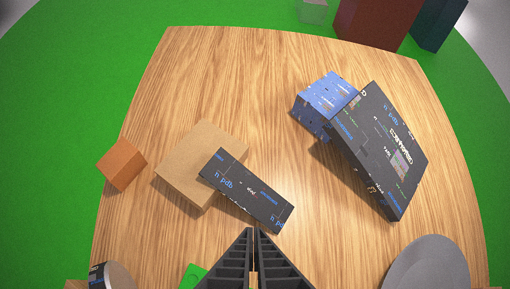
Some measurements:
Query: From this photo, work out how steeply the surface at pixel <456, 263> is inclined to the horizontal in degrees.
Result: 21 deg
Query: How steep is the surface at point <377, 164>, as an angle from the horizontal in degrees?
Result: 17 deg
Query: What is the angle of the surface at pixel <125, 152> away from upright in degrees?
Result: 90 deg
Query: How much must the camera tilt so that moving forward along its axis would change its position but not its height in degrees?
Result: 59 deg
